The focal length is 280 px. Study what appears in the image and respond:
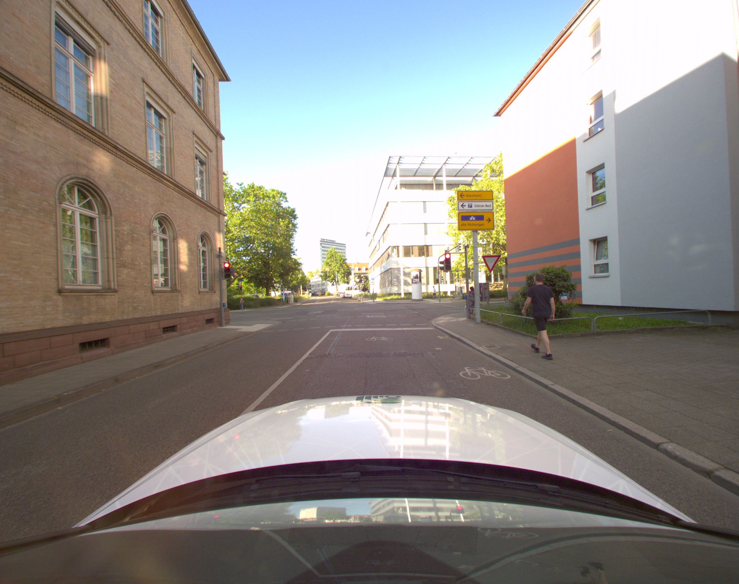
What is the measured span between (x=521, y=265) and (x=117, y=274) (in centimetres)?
1768

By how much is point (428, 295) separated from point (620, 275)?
30187 mm

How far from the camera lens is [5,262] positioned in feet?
17.5

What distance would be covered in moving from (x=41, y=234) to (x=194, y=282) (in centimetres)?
609

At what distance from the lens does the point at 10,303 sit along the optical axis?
213 inches

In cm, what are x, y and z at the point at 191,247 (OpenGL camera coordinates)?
(-787, 184, -1188)

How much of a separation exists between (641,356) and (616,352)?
40 cm

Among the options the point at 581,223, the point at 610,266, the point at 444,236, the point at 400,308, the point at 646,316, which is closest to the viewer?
the point at 646,316

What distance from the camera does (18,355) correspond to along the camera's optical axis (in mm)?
5432

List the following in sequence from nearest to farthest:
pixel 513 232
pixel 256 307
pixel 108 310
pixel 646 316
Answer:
pixel 108 310, pixel 646 316, pixel 513 232, pixel 256 307

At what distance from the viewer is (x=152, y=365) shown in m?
6.51

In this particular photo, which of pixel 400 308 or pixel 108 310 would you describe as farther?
pixel 400 308

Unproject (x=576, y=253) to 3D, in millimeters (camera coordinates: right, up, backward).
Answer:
(8771, 1588, -12025)

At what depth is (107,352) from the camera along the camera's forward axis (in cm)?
737

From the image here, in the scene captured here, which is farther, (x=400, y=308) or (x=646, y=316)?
(x=400, y=308)

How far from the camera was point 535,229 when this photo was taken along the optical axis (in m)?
14.6

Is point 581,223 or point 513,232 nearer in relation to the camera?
point 581,223

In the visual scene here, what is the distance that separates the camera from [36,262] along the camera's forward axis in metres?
5.90

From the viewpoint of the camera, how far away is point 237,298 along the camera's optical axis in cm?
3419

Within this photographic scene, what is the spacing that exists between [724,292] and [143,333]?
16782 millimetres

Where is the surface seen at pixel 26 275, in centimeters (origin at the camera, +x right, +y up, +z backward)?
(-717, 31, -569)

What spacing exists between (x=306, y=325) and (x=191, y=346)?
5556 millimetres

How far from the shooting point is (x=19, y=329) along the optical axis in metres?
5.58
